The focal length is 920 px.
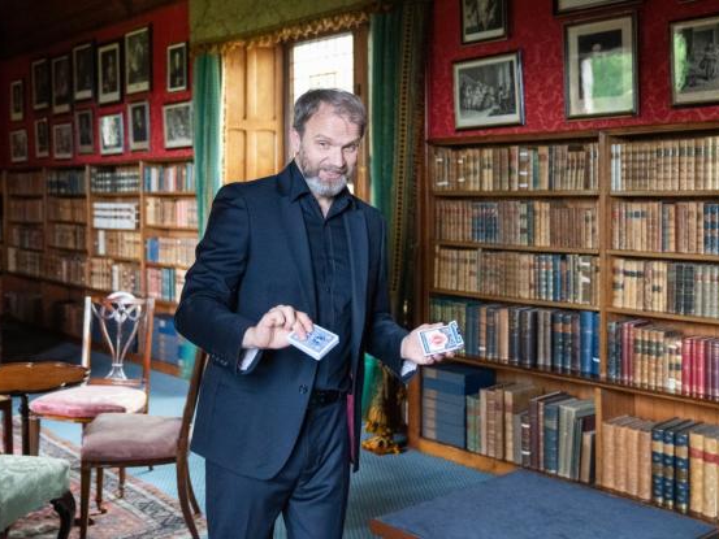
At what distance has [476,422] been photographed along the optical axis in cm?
546

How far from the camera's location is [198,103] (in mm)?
7790

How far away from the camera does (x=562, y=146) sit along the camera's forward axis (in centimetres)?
512

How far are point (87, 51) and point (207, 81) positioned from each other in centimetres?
260

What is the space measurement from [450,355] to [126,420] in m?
2.47

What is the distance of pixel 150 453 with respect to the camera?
13.4 ft

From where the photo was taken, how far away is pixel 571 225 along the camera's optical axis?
199 inches

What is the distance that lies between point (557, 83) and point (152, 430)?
288 centimetres

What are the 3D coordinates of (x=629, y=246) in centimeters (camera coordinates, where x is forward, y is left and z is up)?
(480, -139, 12)

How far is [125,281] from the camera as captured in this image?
29.5 feet

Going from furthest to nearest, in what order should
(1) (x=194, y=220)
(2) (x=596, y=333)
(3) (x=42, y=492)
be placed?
(1) (x=194, y=220) > (2) (x=596, y=333) > (3) (x=42, y=492)

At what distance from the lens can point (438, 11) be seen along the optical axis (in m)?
5.78

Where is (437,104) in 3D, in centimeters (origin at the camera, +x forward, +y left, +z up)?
(584, -49, 104)

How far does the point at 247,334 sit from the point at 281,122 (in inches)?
231

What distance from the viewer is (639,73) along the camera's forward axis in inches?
189

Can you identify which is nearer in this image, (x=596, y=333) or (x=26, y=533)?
(x=26, y=533)

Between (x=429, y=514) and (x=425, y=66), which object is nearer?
(x=429, y=514)

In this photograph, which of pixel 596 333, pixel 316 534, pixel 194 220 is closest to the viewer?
pixel 316 534

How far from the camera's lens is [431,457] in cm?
570

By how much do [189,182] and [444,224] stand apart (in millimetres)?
3241

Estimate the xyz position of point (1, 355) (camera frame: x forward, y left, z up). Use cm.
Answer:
(853, 335, -81)

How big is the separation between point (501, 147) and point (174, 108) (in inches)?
152

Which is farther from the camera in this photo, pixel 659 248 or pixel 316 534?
pixel 659 248
